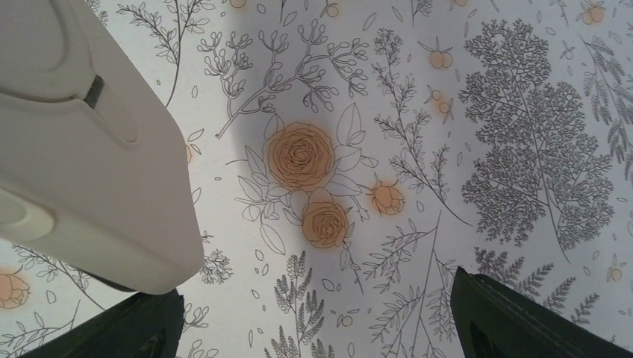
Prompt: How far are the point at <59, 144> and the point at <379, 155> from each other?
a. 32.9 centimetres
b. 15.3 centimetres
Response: b.

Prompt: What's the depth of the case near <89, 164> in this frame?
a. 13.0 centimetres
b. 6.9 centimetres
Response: b.

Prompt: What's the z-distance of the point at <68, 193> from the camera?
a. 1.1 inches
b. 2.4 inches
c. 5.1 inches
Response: b.

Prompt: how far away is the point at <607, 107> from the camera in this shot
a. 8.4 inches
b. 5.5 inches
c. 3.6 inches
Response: a.

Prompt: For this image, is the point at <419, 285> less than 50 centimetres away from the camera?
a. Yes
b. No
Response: a.

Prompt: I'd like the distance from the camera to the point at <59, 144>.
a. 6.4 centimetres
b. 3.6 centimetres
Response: a.

